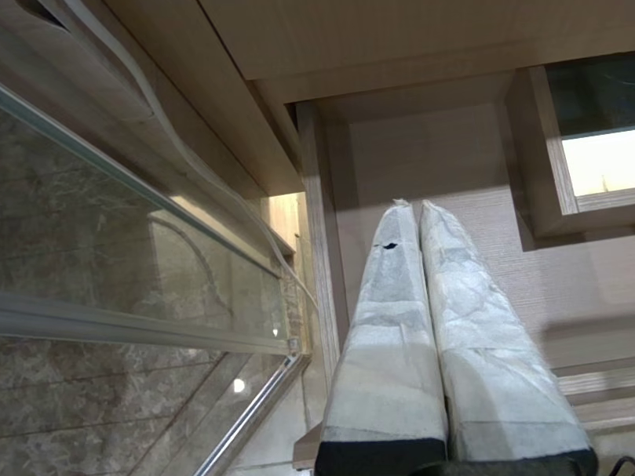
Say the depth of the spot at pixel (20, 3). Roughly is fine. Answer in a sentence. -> The camera sees the spot at pixel (20, 3) at a depth of 11 in.
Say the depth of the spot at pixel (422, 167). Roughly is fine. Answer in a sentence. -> The camera sees the spot at pixel (422, 167) at a depth of 26 in.
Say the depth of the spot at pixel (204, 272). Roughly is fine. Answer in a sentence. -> The camera sees the spot at pixel (204, 272) at a depth of 21 in.
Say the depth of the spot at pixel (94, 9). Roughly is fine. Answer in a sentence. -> The camera sees the spot at pixel (94, 9) at a depth of 13 in.
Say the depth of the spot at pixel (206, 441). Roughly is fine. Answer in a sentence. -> The camera sees the spot at pixel (206, 441) at a depth of 31 in.
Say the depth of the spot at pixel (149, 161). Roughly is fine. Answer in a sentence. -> The camera sees the spot at pixel (149, 161) at a depth of 18 in.
